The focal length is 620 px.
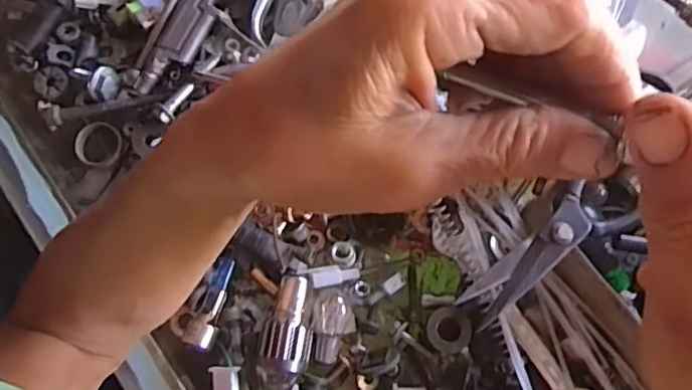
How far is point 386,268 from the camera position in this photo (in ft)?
1.300

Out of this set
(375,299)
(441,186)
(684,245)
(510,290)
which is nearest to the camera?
(684,245)

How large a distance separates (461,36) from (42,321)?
0.815 feet

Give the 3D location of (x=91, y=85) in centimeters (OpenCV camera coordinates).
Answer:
(-17.1, -7.3, 41.4)

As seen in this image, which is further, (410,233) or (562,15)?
(410,233)

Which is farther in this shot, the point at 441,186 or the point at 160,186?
the point at 160,186

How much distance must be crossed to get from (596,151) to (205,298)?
27.6 cm

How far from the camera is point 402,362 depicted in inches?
15.19

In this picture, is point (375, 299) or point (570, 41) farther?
point (375, 299)

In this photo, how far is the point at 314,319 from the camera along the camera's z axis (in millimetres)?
383

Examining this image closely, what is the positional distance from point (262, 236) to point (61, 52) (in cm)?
19.6

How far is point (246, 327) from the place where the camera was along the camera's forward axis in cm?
38.9

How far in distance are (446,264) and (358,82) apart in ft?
0.852

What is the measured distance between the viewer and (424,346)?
1.268 feet

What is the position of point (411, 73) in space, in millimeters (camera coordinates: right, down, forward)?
(17, -32, 162)

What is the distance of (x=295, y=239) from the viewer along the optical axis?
15.58 inches

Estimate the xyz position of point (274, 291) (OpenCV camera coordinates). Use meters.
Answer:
(-0.045, 0.061, 0.387)

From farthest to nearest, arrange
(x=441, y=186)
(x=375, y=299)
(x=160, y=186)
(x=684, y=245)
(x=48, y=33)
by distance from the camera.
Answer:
(x=48, y=33)
(x=375, y=299)
(x=160, y=186)
(x=441, y=186)
(x=684, y=245)

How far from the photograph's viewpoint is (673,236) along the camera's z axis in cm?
14.4

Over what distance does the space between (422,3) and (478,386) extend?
276 millimetres

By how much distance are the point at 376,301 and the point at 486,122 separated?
0.229 m

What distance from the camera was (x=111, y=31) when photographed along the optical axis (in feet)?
1.437

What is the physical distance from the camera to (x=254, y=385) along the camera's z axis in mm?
375
